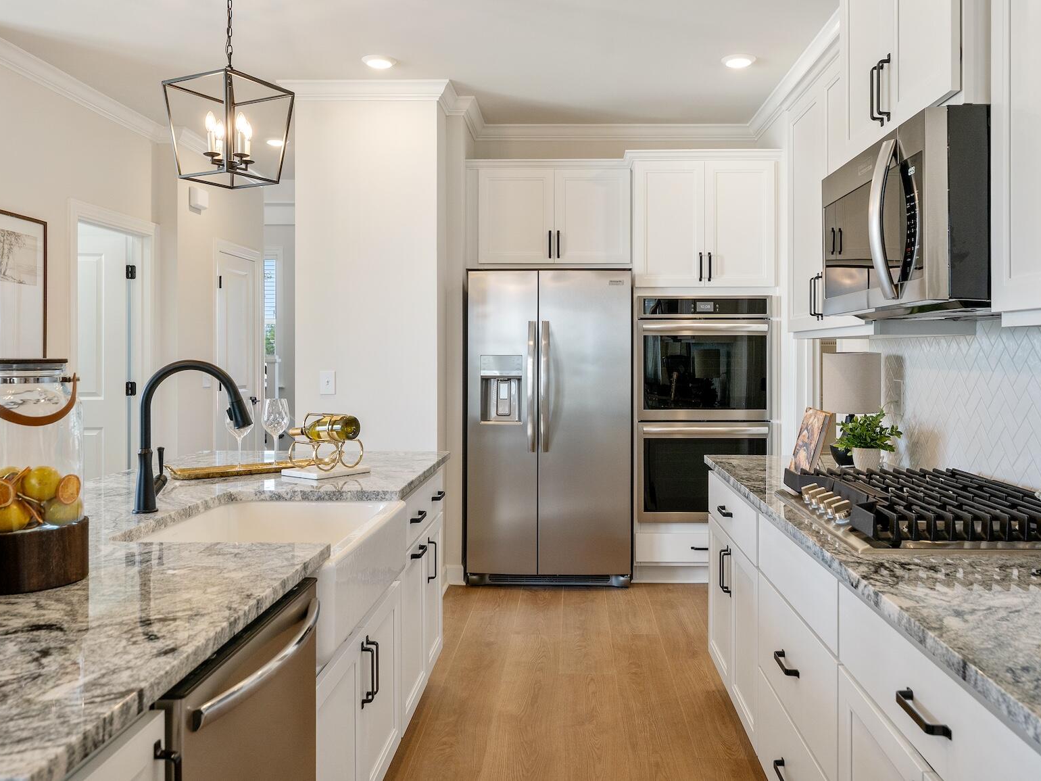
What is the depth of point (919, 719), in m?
1.327
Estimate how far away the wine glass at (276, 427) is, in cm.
302.8
